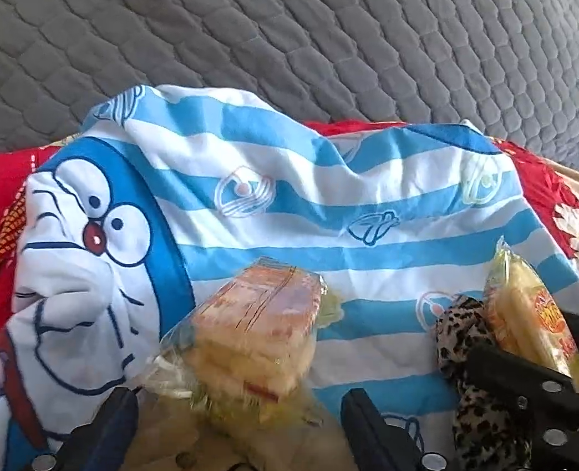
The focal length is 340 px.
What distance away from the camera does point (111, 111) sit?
0.15 meters

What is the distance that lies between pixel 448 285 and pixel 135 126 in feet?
0.65

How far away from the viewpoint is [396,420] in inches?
5.08

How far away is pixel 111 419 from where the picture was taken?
75 mm

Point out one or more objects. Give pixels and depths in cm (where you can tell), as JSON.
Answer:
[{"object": "blue-striped cartoon cloth", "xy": [304, 211], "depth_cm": 19.9}, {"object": "grey quilted cover", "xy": [248, 5]}]

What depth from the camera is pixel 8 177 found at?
0.23 m

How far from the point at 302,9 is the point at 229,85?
0.457 ft

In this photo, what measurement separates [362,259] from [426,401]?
94mm

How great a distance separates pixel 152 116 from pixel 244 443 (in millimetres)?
150

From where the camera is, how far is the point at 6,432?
0.232ft

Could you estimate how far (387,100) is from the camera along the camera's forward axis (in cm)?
45.8

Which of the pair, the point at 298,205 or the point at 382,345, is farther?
the point at 298,205

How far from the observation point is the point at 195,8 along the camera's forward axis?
33.3 cm

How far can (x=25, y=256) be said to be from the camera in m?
0.11

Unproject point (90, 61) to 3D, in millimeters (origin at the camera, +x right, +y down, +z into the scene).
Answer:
(-223, -224, 324)

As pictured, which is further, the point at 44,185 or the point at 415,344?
the point at 415,344

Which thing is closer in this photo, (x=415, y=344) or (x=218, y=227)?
(x=415, y=344)

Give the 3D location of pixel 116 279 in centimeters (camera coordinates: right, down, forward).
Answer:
(-9.2, 2.1, 16.6)
